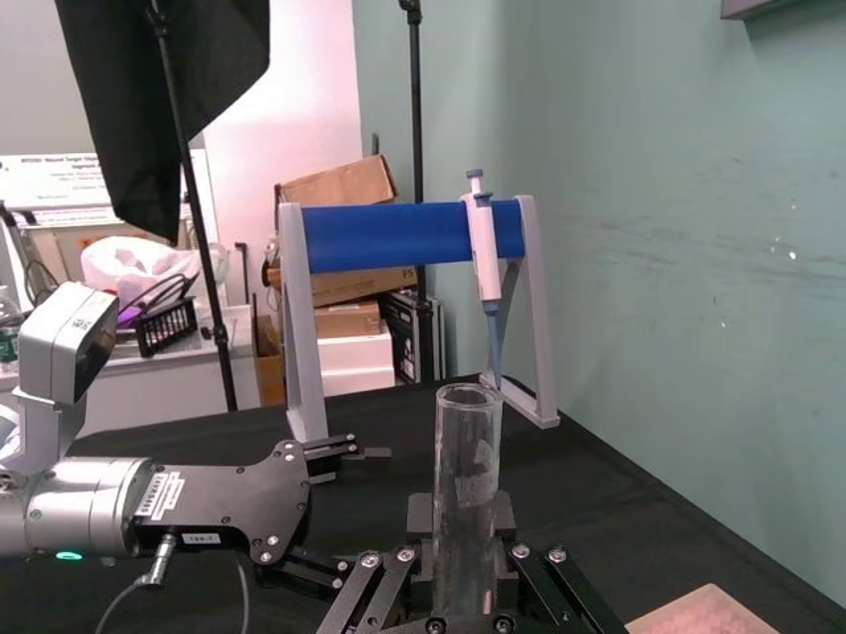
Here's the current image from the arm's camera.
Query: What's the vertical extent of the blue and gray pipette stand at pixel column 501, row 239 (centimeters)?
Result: 26.5cm.
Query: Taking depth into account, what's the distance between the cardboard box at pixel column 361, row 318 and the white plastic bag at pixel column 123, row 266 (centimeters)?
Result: 74.2cm.
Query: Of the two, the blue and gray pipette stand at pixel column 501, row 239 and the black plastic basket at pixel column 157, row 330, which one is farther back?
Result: The black plastic basket.
